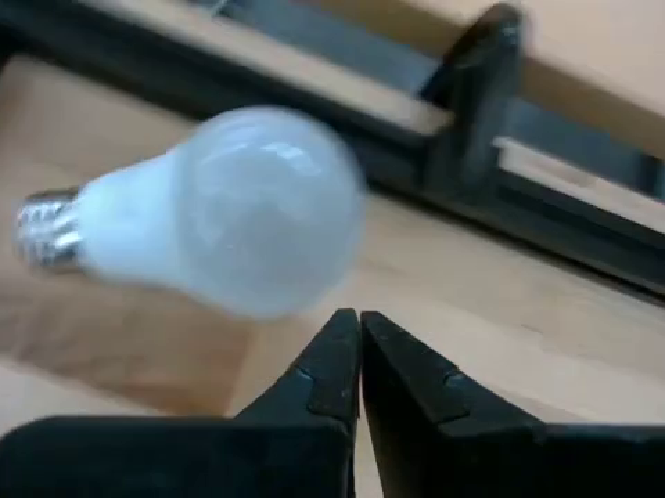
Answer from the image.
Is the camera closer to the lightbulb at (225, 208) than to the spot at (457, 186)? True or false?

true

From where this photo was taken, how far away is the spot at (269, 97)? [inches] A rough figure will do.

About 6 in.

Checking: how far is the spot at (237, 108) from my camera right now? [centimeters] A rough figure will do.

Its depth is about 14 cm.

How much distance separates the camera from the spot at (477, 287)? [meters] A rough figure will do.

I'd say 0.16 m.

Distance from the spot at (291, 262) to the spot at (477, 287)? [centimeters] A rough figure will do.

It's about 8 cm.

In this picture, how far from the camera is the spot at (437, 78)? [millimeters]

It's roughly 176 mm from the lens.

